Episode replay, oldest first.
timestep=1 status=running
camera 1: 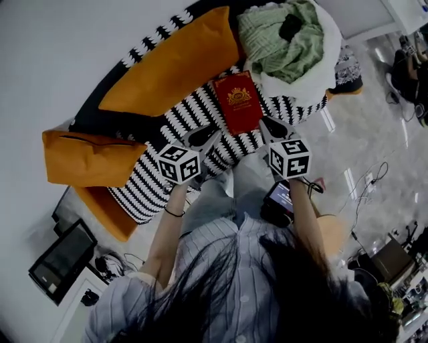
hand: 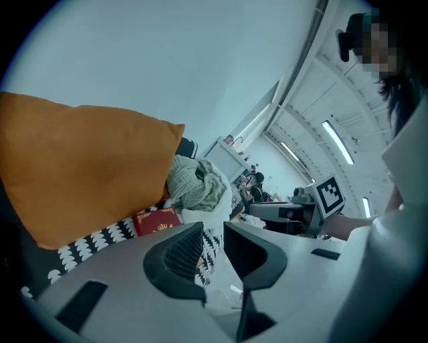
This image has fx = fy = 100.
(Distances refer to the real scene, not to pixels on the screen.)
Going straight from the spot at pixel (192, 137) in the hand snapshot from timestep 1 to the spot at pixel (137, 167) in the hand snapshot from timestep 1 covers 0.578 metres.
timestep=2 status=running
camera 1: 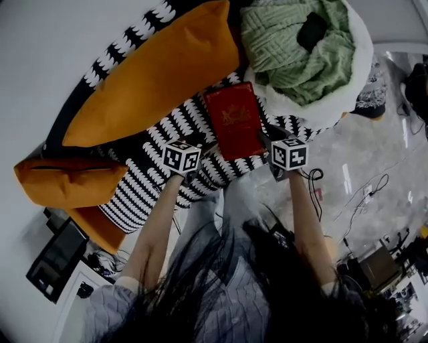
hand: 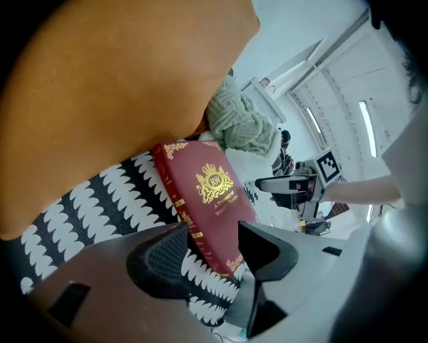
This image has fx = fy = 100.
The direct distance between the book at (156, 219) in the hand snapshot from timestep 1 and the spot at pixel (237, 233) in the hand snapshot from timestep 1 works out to 0.379 metres.
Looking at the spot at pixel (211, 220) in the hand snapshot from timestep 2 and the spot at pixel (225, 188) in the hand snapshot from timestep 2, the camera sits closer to the spot at pixel (211, 220) in the hand snapshot from timestep 2.
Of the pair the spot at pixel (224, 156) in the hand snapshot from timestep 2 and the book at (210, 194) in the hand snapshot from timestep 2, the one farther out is the spot at pixel (224, 156) in the hand snapshot from timestep 2.
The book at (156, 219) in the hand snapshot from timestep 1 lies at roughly 0.341 metres from the camera.
